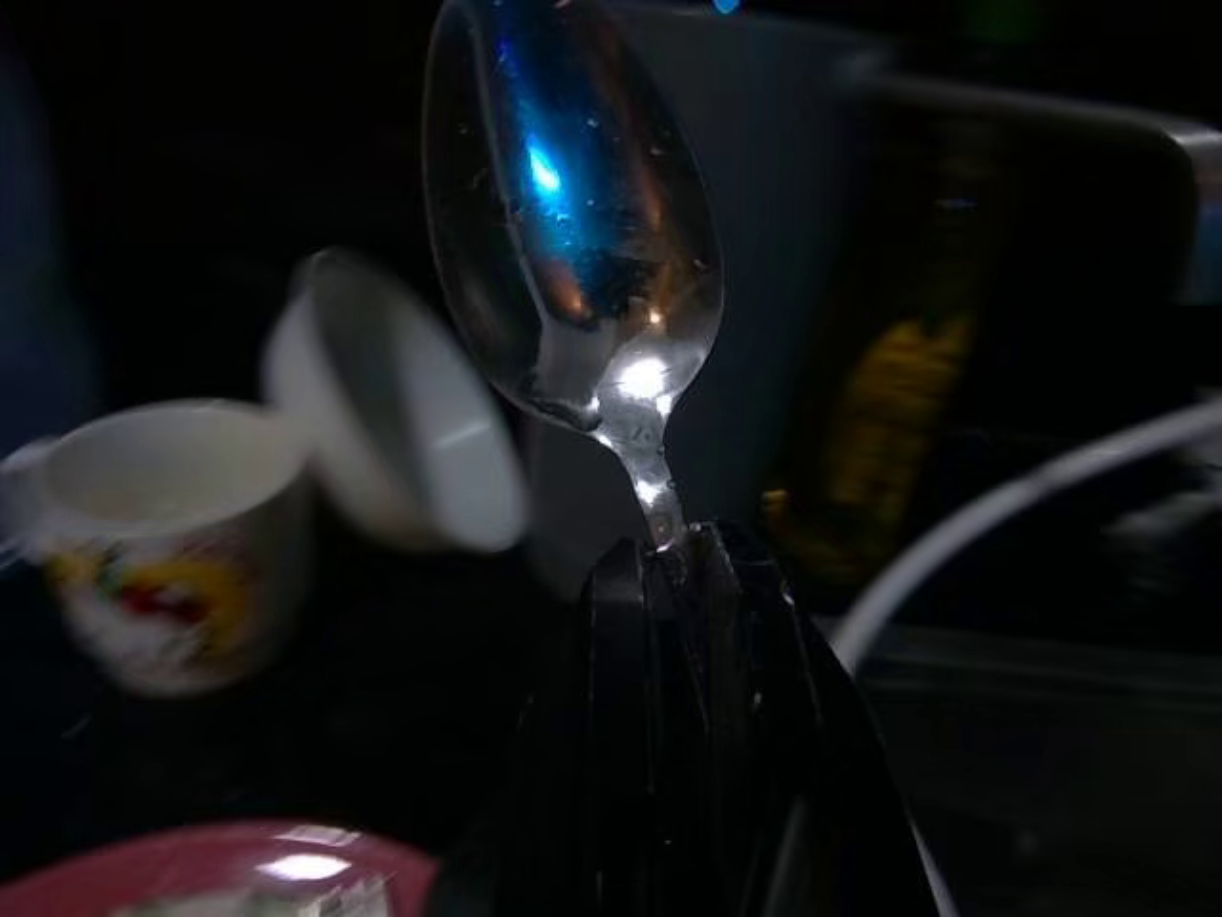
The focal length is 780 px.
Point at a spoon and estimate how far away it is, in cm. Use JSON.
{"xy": [569, 224], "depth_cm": 11.8}
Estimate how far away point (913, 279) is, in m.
0.324
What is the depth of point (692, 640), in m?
0.086
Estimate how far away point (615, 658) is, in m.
0.075
